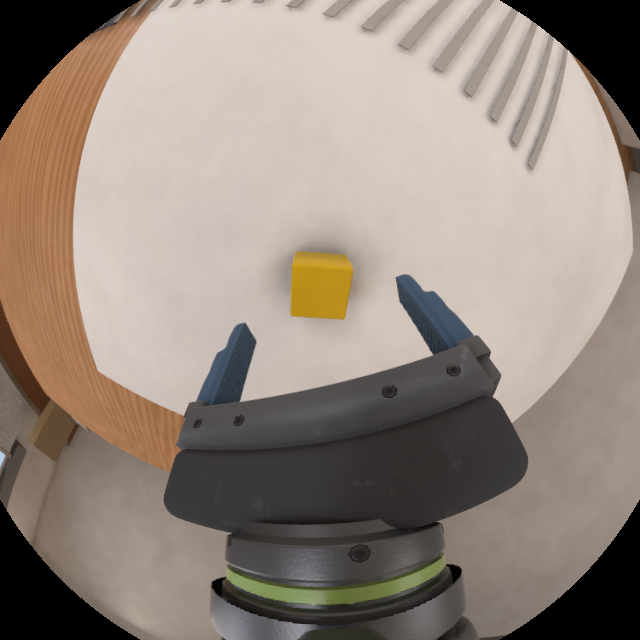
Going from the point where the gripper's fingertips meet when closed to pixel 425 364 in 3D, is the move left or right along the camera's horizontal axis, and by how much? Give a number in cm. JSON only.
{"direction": "right", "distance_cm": 3.2}

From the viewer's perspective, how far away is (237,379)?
124 millimetres

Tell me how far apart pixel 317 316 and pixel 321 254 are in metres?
0.057

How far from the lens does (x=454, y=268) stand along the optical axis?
214mm

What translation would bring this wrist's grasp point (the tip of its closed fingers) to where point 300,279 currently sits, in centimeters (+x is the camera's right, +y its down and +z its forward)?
(-1.7, -2.7, 2.2)

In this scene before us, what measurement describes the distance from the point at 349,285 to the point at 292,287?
1.86 inches

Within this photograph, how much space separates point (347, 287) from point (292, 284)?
0.150 feet

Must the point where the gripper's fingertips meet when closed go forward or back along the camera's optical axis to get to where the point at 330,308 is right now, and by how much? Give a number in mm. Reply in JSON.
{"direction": "forward", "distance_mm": 38}

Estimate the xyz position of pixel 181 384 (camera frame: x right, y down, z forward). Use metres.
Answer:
(-0.233, 0.108, 0.311)

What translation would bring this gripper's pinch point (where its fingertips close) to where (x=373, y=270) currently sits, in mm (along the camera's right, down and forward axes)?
(54, -44, 61)

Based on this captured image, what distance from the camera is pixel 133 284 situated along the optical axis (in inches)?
8.18

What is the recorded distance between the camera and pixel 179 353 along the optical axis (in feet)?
0.891

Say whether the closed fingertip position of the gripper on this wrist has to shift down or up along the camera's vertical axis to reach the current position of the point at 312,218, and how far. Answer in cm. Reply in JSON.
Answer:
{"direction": "up", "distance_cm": 8.6}

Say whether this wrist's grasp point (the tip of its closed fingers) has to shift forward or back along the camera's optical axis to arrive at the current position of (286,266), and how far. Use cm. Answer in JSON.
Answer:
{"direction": "forward", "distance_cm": 5.7}

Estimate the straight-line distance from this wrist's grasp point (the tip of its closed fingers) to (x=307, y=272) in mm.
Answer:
39

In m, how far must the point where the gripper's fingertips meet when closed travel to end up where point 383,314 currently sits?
0.116

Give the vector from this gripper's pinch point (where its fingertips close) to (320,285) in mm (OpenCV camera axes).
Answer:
(0, -22, 26)

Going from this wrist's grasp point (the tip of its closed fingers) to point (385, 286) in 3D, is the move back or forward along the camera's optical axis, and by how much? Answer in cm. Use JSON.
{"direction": "forward", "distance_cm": 7.2}

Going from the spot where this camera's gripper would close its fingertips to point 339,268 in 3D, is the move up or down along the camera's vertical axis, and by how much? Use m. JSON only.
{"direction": "up", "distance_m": 0.035}

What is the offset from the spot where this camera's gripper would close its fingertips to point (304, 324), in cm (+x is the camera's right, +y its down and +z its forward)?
(-1.8, 1.1, 9.6)
